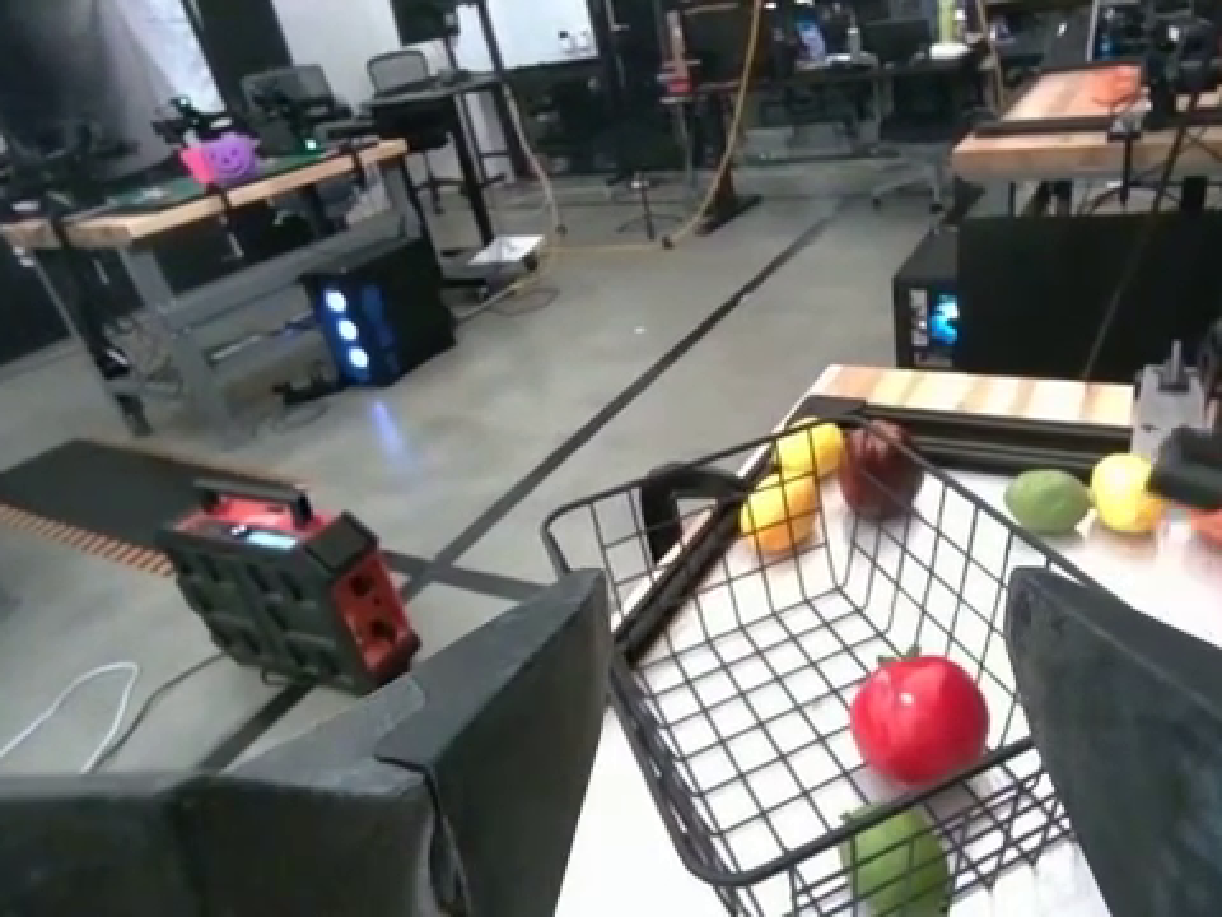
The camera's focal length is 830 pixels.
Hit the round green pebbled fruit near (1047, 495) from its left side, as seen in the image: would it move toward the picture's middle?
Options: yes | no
no
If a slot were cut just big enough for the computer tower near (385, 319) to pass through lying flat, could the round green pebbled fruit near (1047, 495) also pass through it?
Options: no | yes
yes
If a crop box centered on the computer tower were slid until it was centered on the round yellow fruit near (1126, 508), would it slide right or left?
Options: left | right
right
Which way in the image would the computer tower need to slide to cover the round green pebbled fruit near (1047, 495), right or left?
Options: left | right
right
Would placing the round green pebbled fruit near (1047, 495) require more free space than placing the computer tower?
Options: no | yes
no
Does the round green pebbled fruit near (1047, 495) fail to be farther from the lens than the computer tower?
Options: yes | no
yes
